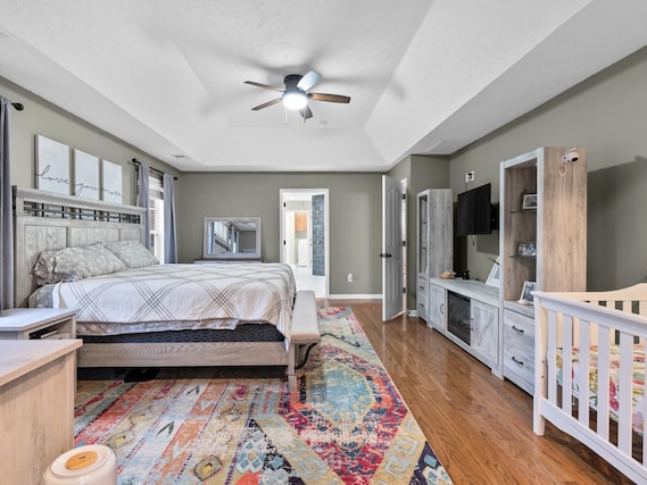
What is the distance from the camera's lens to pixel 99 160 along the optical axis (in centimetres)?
353

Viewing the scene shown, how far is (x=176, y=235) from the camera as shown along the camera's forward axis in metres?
5.76

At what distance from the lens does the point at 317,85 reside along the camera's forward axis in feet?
12.0

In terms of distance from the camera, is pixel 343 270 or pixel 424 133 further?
pixel 343 270

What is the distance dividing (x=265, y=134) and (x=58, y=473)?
4754mm

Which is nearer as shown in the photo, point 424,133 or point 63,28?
point 63,28

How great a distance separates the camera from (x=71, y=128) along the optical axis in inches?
123

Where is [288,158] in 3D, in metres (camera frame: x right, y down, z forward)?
(-0.58, -1.37, 5.31)

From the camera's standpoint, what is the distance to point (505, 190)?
8.82ft

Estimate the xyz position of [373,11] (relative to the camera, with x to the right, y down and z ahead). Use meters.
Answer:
(0.37, -1.72, 2.45)

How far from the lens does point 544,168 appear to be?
7.27 feet

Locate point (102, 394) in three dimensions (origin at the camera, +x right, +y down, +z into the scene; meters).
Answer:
(-1.60, 1.10, 2.32)

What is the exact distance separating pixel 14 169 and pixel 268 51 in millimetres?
2298

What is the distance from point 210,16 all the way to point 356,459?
313cm

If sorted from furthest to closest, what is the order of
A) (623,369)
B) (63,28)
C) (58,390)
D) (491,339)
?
(491,339), (63,28), (623,369), (58,390)

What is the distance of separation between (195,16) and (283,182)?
3.58 metres

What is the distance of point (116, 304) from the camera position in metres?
2.36

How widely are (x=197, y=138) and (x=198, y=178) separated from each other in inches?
60.6

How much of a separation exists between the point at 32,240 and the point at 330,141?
12.9ft

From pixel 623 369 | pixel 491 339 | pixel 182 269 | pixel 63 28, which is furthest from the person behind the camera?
pixel 182 269

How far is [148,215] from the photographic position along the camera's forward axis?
14.6ft

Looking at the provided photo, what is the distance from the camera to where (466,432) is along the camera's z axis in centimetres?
196

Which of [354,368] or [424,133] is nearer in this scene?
[354,368]
